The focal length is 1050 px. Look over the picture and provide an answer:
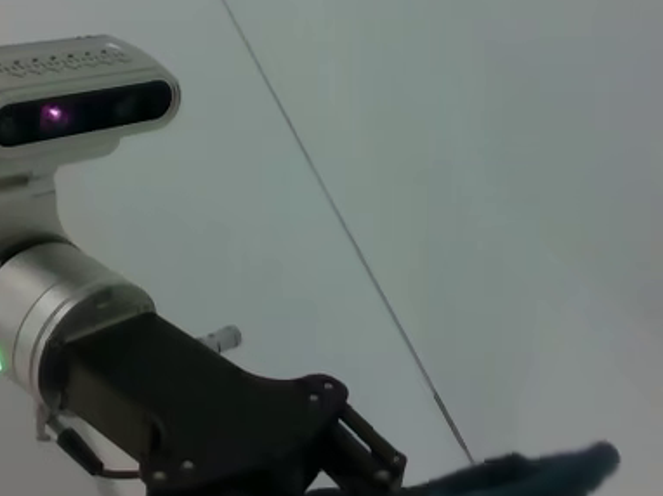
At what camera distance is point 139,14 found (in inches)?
33.17

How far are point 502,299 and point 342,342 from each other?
17.6 centimetres

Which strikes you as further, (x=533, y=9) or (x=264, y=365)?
(x=264, y=365)

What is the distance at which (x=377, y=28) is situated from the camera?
63.7 cm

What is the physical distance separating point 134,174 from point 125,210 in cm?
5.2

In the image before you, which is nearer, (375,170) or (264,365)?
(375,170)

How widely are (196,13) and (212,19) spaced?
0.02m

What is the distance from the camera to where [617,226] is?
1.834 feet

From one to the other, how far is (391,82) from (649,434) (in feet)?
0.84

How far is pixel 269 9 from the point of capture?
0.71m

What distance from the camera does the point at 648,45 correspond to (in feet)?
1.66

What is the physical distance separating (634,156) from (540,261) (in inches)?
3.76

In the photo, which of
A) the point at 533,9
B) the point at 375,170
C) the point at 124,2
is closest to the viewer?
the point at 533,9

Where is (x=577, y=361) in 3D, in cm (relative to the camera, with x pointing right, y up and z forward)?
(14.3, -6.6, 61.7)

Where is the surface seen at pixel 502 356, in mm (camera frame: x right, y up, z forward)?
(107, -68, 660)

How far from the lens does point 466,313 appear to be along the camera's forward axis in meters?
0.67

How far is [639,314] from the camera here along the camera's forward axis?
0.57 m

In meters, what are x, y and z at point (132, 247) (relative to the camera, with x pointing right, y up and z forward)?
(-0.190, 0.001, 1.004)

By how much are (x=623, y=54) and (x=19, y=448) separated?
1039 millimetres

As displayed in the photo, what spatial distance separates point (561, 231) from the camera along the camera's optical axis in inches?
23.16

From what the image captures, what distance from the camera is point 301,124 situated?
0.73 m

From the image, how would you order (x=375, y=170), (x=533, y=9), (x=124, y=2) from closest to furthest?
(x=533, y=9) → (x=375, y=170) → (x=124, y=2)
